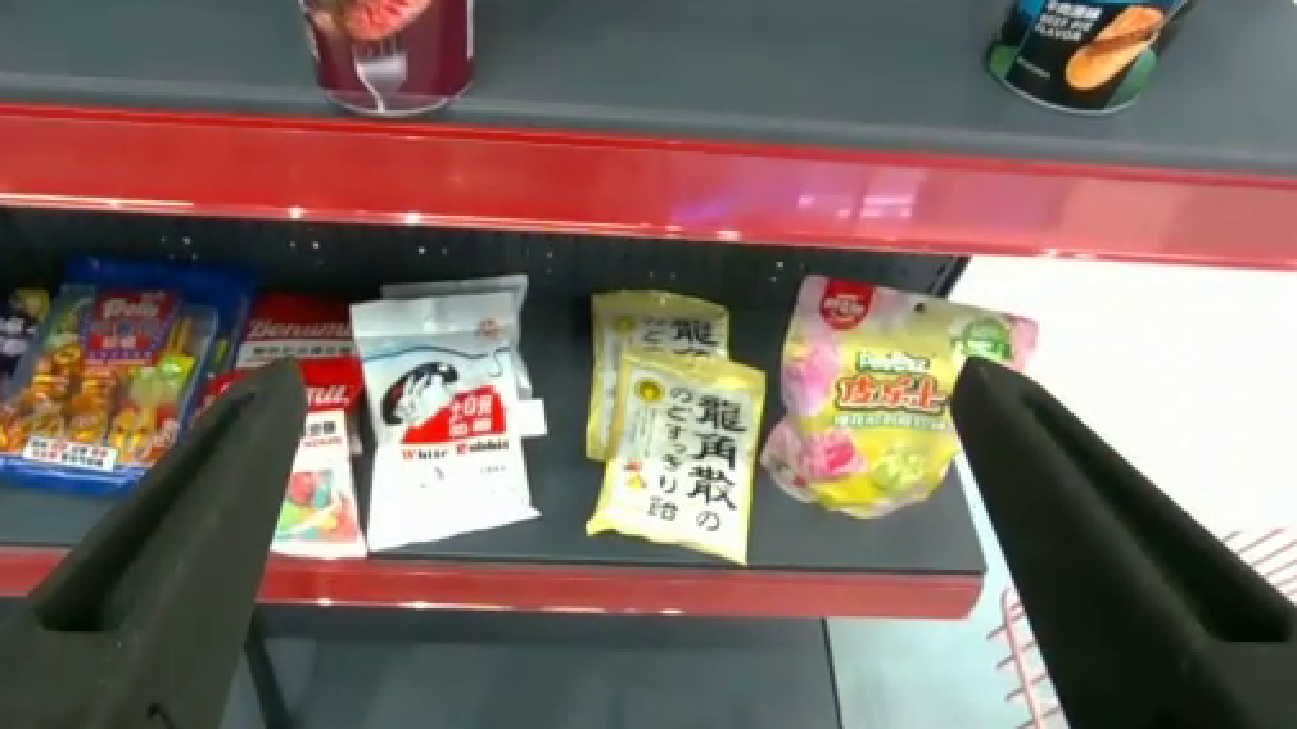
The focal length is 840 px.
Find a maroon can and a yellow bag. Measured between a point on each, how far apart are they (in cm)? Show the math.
Maroon can: pixel (383, 1), depth ≈ 28.7 cm
Yellow bag: pixel (679, 471), depth ≈ 70.9 cm
Gap in the image plane ≈ 24.4 cm
Depth gap = 70.9 − 28.7 = 42.2 cm
Straight-line distance = √(gap in the image plane² + depth gap²) = √(24.4² + 42.2²) = 48.7 cm
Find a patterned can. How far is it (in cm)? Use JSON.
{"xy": [1103, 3], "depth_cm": 32.2}
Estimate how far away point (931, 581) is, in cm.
69.3
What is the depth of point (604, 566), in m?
0.685
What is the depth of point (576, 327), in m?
0.823
